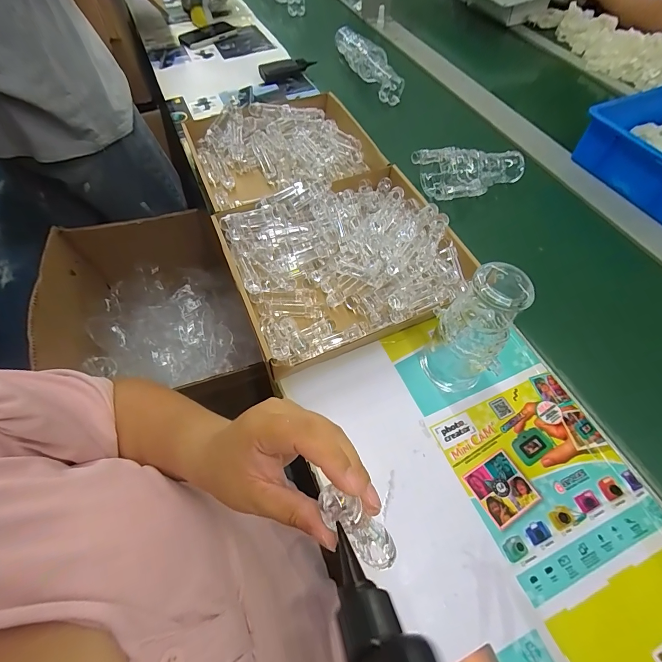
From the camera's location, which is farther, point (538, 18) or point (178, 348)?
point (538, 18)

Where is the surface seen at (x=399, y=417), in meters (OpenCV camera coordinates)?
(0.085, 0.107, 0.434)

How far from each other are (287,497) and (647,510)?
1.357 ft

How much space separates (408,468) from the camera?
0.404 metres

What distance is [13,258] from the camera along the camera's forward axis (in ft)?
5.020

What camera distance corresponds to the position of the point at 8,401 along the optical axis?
218mm

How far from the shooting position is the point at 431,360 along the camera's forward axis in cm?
46.2

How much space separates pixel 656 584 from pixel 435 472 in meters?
0.228

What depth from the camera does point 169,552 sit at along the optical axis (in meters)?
0.241

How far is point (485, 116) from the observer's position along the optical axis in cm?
78.3

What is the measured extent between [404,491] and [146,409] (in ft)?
0.918

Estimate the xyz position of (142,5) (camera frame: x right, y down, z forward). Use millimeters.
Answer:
(-558, -966, 1042)

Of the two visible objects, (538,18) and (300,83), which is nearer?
(300,83)

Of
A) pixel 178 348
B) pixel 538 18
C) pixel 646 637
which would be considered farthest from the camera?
pixel 538 18

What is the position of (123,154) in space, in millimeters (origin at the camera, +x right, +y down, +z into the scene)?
(-472, -401, 800)

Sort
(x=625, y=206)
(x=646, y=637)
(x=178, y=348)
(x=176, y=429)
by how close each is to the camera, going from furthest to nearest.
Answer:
(x=178, y=348) → (x=625, y=206) → (x=646, y=637) → (x=176, y=429)

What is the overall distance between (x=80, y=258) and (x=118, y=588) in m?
0.793

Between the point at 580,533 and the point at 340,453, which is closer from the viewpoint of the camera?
the point at 340,453

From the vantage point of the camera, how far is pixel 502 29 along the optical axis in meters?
1.151

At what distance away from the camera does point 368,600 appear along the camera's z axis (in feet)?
0.477

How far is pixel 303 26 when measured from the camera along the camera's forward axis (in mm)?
1146

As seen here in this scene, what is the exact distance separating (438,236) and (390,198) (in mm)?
100

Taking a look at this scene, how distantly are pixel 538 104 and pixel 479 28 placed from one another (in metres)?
0.335
